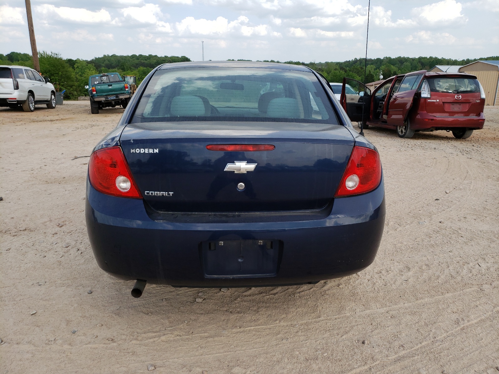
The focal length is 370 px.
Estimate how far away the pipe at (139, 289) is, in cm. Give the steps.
Endpoints: (142, 279), (134, 297)
Physical size ≈ 10.0 cm
Size in pixels = √((142 - 134)² + (297 - 279)²) = 20 px
Depth = focal length · physical size / size in pixels = 370 · 10.0 / 20 = 185.0 cm
